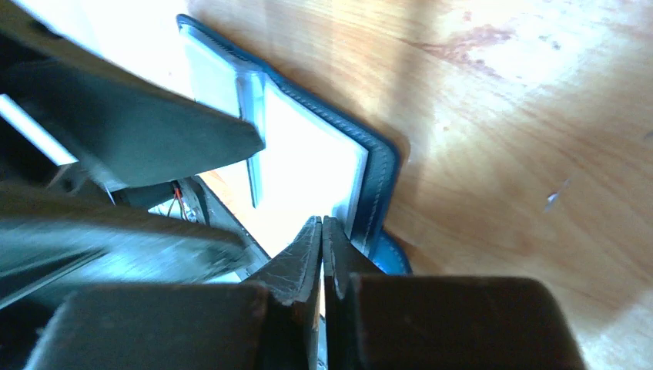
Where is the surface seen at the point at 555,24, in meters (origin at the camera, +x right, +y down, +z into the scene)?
(0.043, -0.029, 0.060)

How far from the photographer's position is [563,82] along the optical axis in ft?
0.207

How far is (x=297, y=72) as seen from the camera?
13.1 cm

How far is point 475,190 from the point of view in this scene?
90 mm

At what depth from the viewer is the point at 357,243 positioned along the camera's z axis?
135mm

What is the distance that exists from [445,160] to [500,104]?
23 millimetres

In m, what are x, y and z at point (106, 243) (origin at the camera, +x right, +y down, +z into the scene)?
(-0.052, 0.015, 0.079)

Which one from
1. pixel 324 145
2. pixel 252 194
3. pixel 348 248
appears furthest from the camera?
pixel 252 194

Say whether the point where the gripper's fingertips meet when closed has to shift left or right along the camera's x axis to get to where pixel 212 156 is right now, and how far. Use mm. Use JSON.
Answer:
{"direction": "left", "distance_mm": 39}

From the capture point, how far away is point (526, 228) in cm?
8.2

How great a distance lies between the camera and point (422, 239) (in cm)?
11.6

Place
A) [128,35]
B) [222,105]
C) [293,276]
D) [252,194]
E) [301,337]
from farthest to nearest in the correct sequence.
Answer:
[128,35] > [252,194] > [222,105] > [293,276] > [301,337]

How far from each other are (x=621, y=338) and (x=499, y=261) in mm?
29

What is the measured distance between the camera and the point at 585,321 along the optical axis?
0.264 feet

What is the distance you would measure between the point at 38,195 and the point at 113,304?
6.1cm

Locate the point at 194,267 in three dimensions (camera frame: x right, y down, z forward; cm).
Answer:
(-3.6, 2.3, 9.1)

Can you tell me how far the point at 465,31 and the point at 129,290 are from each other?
0.260 feet

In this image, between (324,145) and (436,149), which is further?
(324,145)

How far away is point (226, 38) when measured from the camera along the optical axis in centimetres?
16.2

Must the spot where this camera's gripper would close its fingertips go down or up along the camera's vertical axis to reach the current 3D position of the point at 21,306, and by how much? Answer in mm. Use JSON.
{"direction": "down", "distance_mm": 17}

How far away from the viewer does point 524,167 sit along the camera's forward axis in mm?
76

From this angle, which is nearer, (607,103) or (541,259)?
(607,103)

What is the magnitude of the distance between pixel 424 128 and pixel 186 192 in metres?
0.365

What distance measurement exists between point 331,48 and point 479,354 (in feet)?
0.331

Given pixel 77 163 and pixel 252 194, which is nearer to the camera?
pixel 77 163

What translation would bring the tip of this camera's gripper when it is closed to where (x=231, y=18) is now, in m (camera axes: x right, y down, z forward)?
(-0.037, -0.095, 0.004)

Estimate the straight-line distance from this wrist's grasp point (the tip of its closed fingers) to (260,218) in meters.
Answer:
0.106
